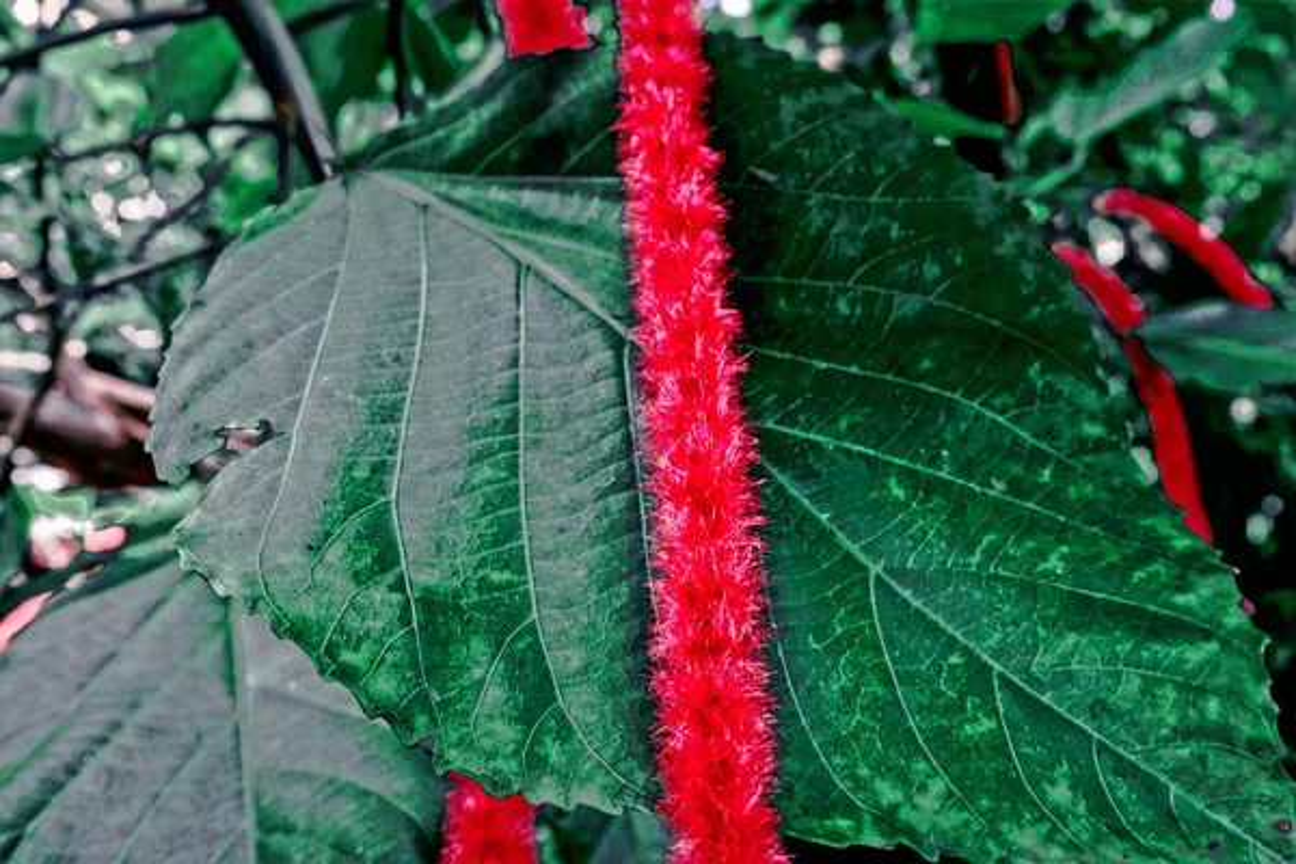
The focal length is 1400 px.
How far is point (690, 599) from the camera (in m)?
0.252
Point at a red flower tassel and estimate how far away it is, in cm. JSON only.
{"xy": [1148, 387], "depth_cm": 39.3}
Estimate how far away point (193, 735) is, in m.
0.338
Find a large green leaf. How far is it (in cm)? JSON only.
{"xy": [1148, 78], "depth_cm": 45.5}
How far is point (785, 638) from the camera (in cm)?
28.0
